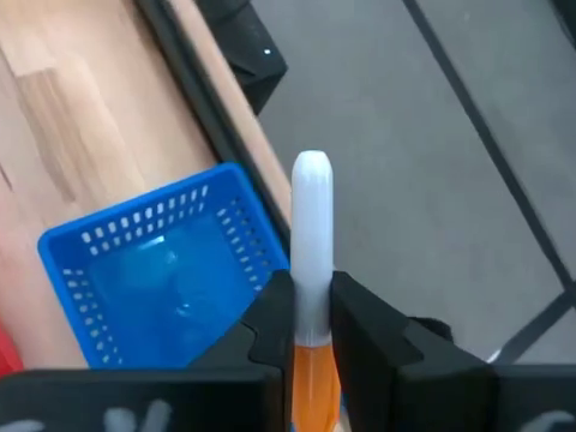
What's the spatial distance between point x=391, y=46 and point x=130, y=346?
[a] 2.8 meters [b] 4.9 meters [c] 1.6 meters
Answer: [c]
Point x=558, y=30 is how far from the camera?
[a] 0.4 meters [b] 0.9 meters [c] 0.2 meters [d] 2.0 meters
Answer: [d]
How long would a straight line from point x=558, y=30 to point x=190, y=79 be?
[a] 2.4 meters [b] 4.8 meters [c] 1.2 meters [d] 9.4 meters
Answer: [a]
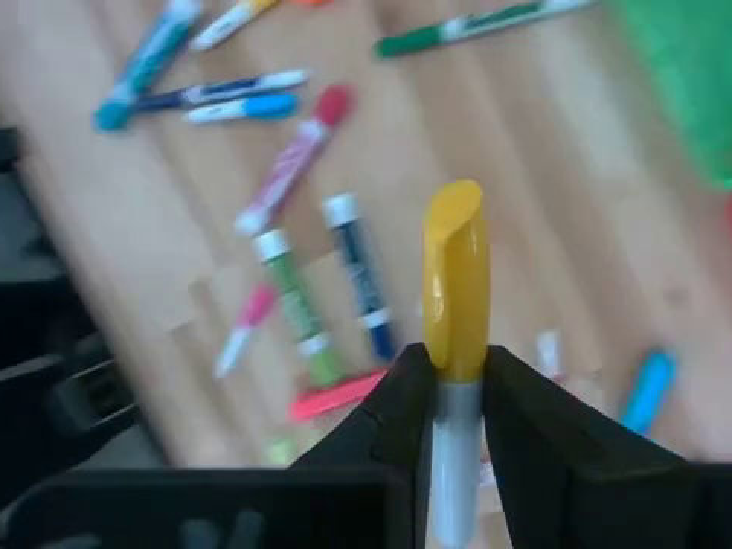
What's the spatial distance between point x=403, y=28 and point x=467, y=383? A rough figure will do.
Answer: 0.3 meters
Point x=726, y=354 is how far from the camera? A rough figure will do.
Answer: 0.3 meters
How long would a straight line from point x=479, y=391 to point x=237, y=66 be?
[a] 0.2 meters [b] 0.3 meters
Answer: [b]
